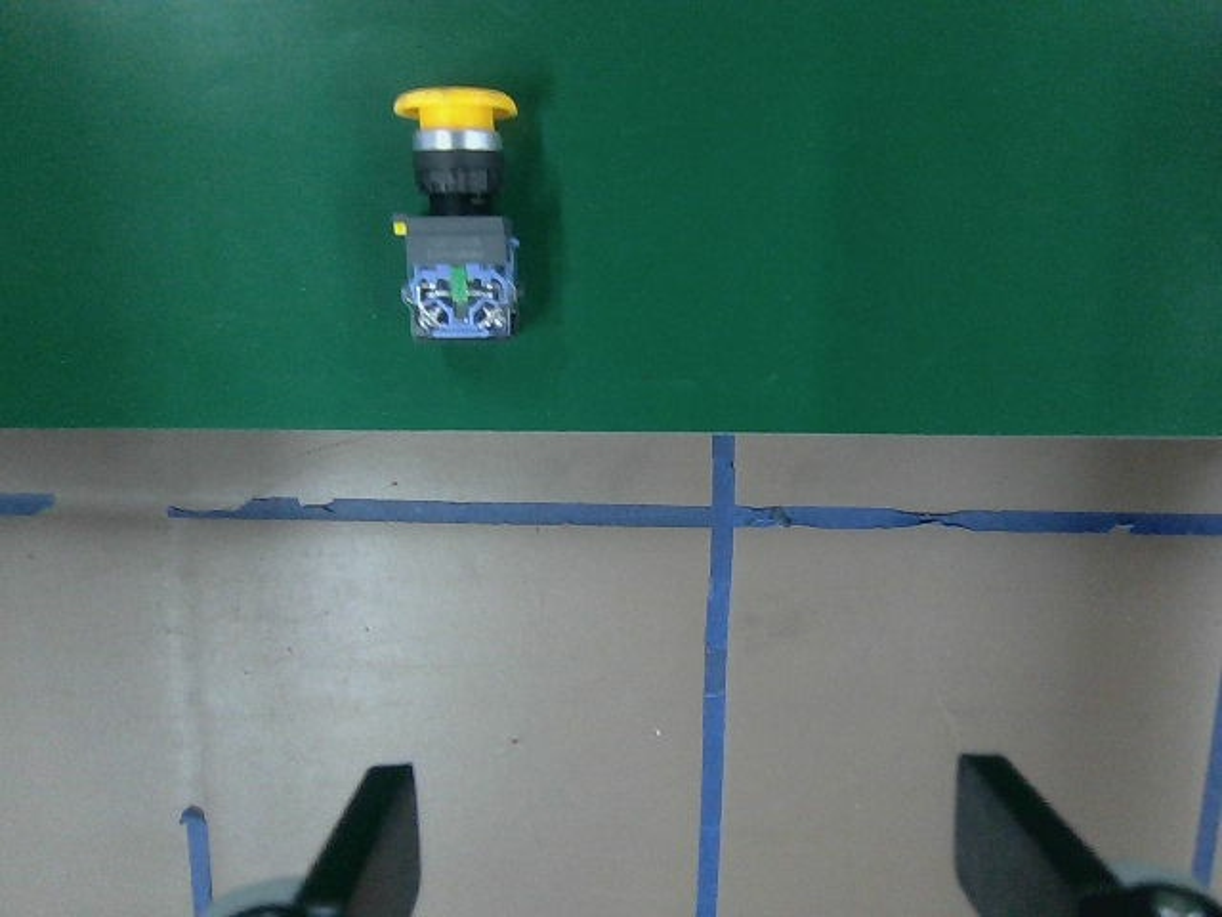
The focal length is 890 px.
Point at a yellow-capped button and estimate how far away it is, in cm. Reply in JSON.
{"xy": [443, 106], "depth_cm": 28.1}
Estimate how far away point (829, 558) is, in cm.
40.0
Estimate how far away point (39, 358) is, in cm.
31.7
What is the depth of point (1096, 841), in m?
0.425
